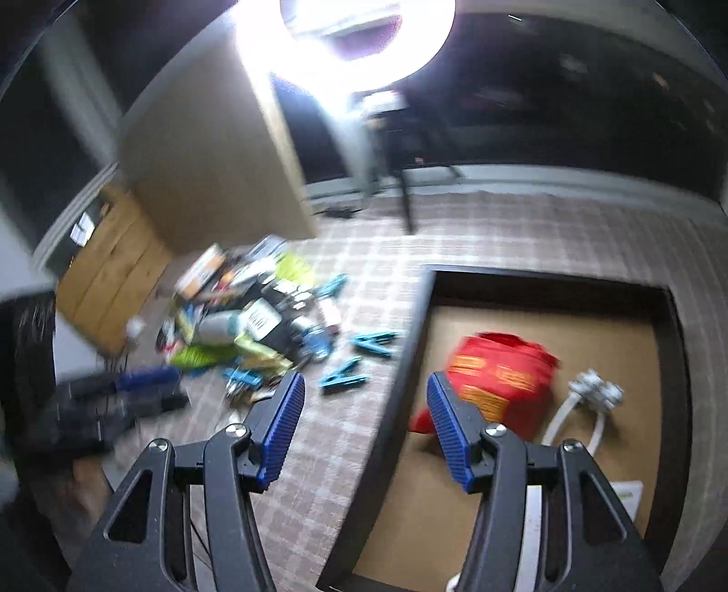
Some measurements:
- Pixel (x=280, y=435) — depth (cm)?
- 8.3 centimetres.
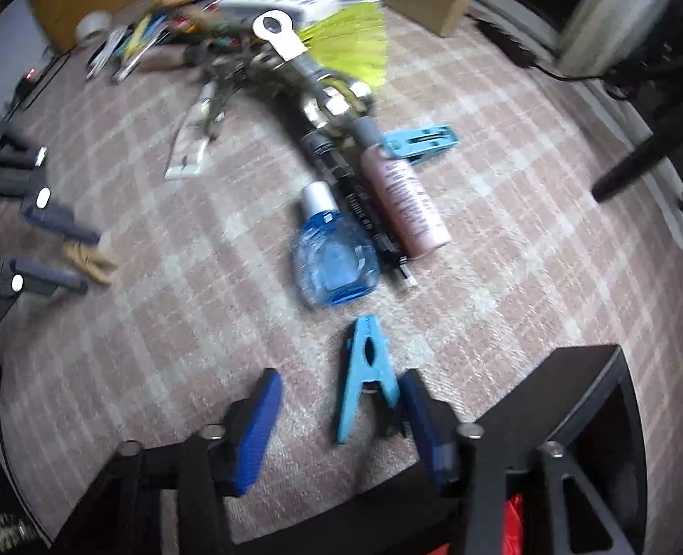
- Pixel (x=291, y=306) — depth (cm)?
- 13.0 centimetres.
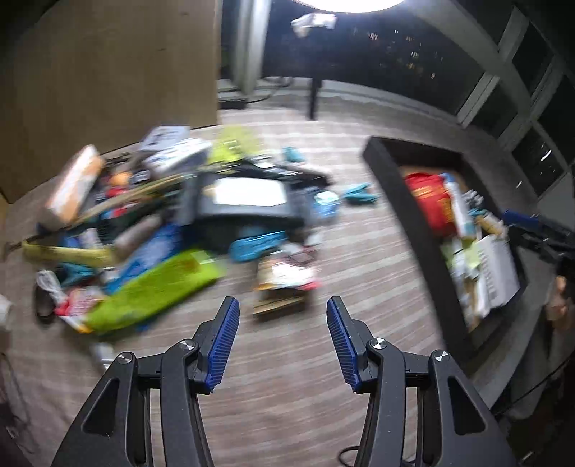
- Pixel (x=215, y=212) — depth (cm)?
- 21.0 centimetres.
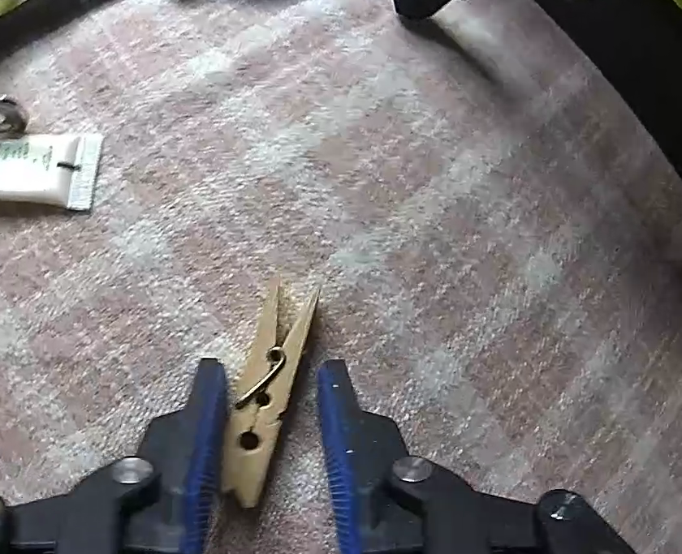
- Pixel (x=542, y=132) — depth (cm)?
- 16.8 centimetres.
